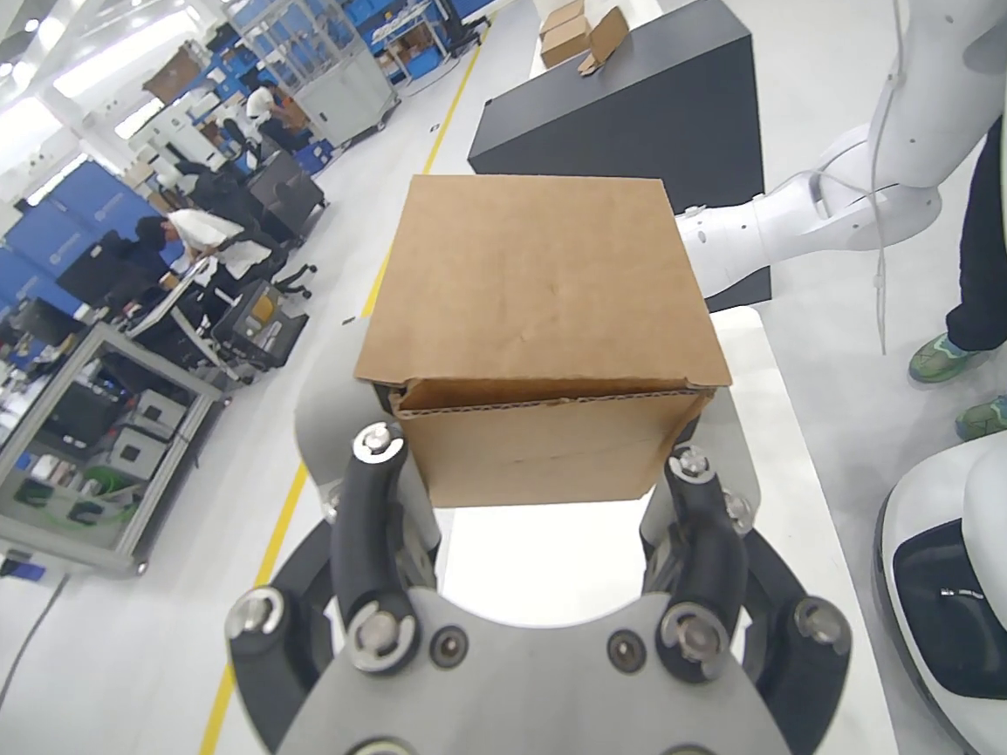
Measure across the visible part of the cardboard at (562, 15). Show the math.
Real size ~ 23.6 cm
Endpoints: (540, 29), (583, 4)
Apparent size = sqrt((583 - 540)**2 + (29 - 4)**2) = 50 px
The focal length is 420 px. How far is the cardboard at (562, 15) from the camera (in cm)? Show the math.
Depth = focal length * real size / apparent size = 420 * 23.6 / 50 = 198.2 cm
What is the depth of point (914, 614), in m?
0.722
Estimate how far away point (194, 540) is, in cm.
221.4
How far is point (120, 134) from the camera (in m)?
5.353
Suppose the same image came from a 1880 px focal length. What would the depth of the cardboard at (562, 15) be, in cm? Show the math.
Depth = focal length * real size / apparent size = 1880 * 23.6 / 50 = 887.4 cm
